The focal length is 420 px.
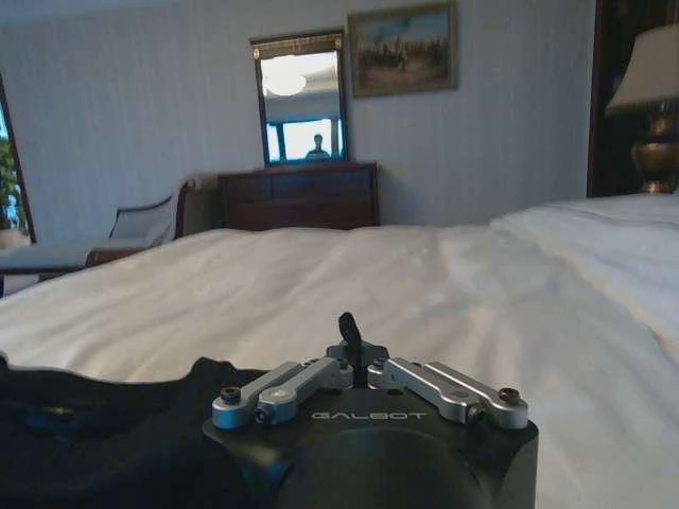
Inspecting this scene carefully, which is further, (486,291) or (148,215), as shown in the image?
(148,215)

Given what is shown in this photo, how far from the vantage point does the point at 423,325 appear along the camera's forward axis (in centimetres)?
52.8

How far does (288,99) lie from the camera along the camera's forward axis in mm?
3324

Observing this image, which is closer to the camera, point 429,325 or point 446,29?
point 429,325

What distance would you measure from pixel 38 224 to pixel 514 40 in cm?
440.1

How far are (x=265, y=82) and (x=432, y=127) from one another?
137.4 centimetres

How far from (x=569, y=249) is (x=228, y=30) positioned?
3348 millimetres

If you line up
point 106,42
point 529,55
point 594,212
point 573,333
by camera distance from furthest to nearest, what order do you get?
point 106,42 → point 529,55 → point 594,212 → point 573,333

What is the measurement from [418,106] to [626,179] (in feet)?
5.146

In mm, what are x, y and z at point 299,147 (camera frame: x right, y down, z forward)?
(-288, -898, 3395)

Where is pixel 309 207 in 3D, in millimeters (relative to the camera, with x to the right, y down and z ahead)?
(-185, -364, 3006)

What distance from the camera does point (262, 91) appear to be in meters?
3.338

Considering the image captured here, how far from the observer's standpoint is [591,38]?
9.724ft

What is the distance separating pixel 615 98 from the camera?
6.293 feet

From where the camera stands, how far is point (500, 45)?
3056mm

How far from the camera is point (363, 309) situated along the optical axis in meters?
0.601

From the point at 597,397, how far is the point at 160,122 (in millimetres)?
3844

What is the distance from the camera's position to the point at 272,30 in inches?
128.43

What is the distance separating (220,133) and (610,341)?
348.1 centimetres

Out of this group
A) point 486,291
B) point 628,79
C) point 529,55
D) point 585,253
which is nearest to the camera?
point 486,291

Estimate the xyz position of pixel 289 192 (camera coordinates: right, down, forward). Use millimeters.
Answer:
(-331, -472, 3006)

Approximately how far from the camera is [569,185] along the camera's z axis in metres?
3.174

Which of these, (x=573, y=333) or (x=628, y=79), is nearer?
(x=573, y=333)
